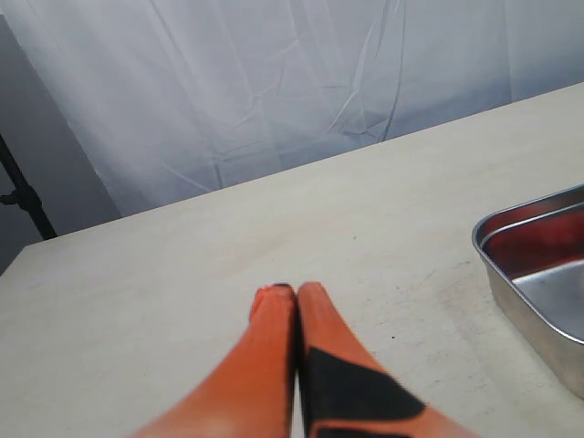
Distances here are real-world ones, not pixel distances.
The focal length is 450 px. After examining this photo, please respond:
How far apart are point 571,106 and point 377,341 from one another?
48.3 centimetres

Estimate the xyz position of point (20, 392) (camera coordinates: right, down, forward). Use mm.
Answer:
(-251, 180, 421)

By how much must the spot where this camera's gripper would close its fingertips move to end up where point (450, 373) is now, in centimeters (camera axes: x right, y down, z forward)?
(11.0, 9.0, 19.7)

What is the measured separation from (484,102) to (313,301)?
0.74 metres

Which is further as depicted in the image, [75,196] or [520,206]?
[75,196]

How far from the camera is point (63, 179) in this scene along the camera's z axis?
30.04 inches

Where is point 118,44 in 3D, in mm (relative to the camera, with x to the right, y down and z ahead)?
(-250, -224, 658)

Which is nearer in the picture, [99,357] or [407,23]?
[99,357]

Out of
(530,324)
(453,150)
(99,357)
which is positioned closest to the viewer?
(530,324)

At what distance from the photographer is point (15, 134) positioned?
0.72 meters

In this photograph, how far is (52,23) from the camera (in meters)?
0.64

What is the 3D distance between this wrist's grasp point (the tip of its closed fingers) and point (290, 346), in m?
0.03

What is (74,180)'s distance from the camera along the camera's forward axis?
2.509 feet

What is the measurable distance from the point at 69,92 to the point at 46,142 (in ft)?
0.33

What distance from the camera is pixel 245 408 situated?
0.07 m

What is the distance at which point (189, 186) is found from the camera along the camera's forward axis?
77.8 cm

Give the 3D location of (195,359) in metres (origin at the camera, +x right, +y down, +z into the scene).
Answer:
(-0.083, 0.141, 0.396)

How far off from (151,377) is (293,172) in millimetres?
372

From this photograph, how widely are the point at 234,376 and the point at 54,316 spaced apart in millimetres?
524

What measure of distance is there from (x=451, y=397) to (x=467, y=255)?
0.15 meters

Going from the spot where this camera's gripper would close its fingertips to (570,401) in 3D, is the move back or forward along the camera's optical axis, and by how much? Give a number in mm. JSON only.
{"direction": "forward", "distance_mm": 158}

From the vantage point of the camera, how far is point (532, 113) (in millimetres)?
639

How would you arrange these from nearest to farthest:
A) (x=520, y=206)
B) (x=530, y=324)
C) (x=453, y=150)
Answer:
(x=530, y=324) < (x=520, y=206) < (x=453, y=150)

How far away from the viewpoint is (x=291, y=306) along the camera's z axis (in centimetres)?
10.1

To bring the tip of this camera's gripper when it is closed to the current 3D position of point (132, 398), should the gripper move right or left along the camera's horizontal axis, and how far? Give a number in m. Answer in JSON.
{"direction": "left", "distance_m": 0.133}

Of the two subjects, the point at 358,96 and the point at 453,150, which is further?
the point at 358,96

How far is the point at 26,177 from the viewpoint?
74.0 centimetres
